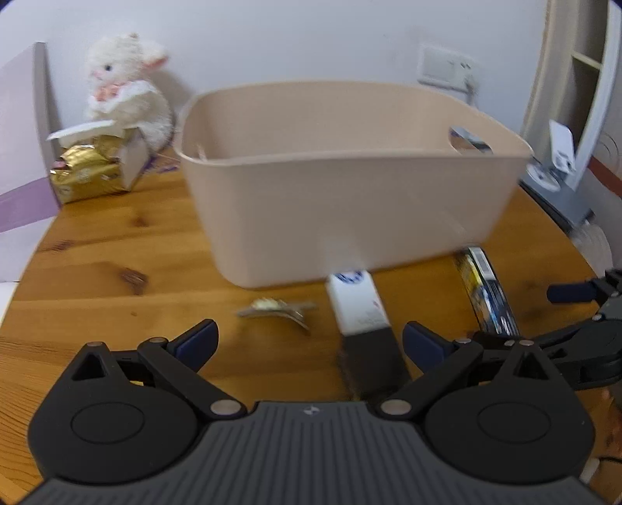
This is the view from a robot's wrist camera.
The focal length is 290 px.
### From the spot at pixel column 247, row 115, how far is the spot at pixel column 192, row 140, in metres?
Roughly 0.106 metres.

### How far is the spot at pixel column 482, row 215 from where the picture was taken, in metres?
Close to 0.224 metres.

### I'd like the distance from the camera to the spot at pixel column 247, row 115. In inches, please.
Depth: 11.7 inches.

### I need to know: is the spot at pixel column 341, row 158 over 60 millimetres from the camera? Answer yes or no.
Yes.

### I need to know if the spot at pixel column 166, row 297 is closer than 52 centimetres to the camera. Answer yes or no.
Yes.

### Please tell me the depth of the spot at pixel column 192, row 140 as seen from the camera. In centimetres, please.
I'd say 21.6 centimetres.

